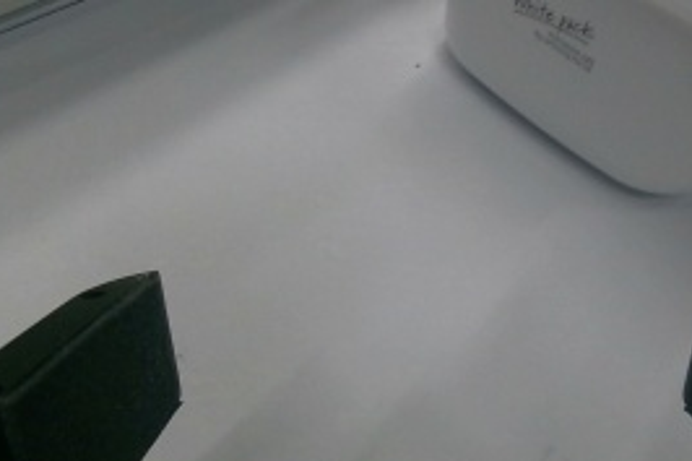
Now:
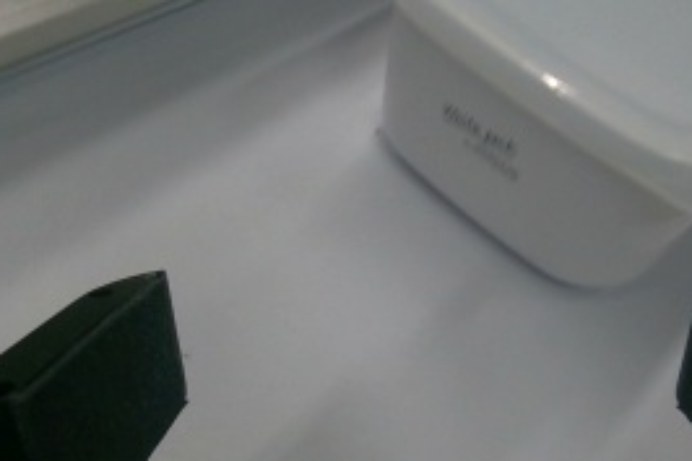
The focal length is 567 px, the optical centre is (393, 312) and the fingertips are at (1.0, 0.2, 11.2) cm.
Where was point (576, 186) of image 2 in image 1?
[660, 70]
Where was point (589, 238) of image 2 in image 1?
[672, 134]
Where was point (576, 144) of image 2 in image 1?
[663, 15]
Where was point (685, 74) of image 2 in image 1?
out of view
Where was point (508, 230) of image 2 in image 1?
[579, 138]
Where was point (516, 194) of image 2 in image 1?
[590, 88]
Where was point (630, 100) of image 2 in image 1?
out of view
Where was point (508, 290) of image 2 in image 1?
[578, 206]
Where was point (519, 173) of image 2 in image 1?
[595, 61]
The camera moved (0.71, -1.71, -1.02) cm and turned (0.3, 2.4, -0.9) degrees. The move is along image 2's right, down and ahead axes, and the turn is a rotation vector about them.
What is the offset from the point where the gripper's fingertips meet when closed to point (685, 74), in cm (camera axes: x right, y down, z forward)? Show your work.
In image 1: out of view, so can't triangulate
Depth ~ 13.7 cm
Right of the camera = (x - centre x) * depth / focal length = (685 - 393) * 13.7 / 567 = 7.1 cm
Down from the camera = (y - centre y) * depth / focal length = (74 - 312) * 13.7 / 567 = -5.8 cm
Offset = (right, down, depth) - fingertips = (7.1, -5.8, 13.7) - (1.0, 0.2, 11.2) = (6.1, -6.0, 2.5) cm
If I closed now, would that point be between the fingertips? no
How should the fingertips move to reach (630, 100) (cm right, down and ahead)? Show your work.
In image 1: out of view, so can't triangulate
Depth ~ 12.9 cm
Right of the camera = (x - centre x) * depth / focal length = (630 - 393) * 12.9 / 567 = 5.4 cm
Down from the camera = (y - centre y) * depth / focal length = (100 - 312) * 12.9 / 567 = -4.8 cm
Offset = (right, down, depth) - fingertips = (5.4, -4.8, 12.9) - (1.0, 0.2, 11.2) = (4.4, -5.0, 1.7) cm
If I closed now, would that point be between the fingertips? no
